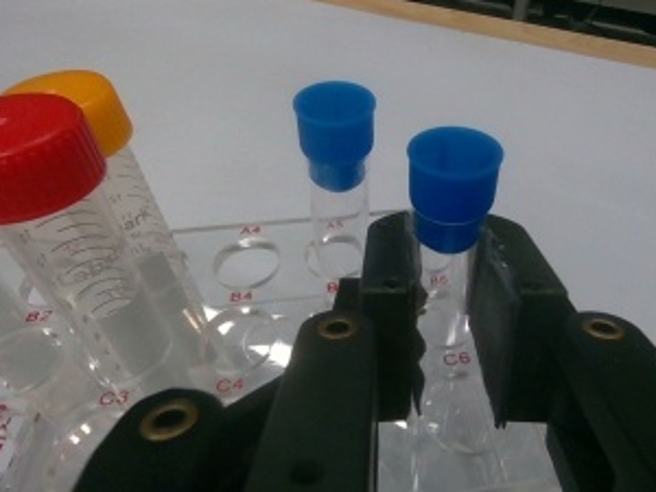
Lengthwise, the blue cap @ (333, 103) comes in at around twenty millimetres.
